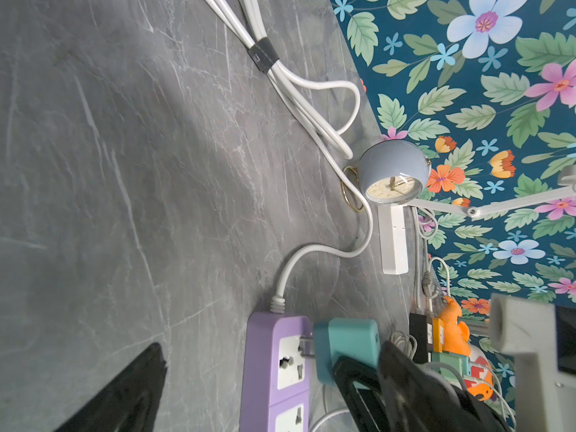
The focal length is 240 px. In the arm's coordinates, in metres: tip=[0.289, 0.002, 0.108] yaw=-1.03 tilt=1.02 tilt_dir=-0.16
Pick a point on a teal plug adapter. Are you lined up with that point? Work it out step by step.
Teal plug adapter: at (344, 336)
Spot straight below the gripper: (170, 324)
Error right in the picture ≈ 0.097 m
Error up in the picture ≈ -0.012 m
Picture right, in the arm's axes = (cos(yaw), sin(yaw)) = (cos(-1.03), sin(-1.03)) = (0.515, -0.857)
Picture up, in the arm's axes = (-sin(yaw), cos(yaw)) = (0.857, 0.515)
Move = error right × picture right + error up × picture up = 0.097 × (0.515, -0.857) + (-0.012) × (0.857, 0.515) = (0.040, -0.089) m
Goal = tip + move = (0.289, 0.002) + (0.040, -0.089) = (0.329, -0.087) m
Distance to move = √(0.040² + (-0.089)²) = 0.098 m
Lined up (within 0.02 m)? 0.098 ≥ 0.02, so no
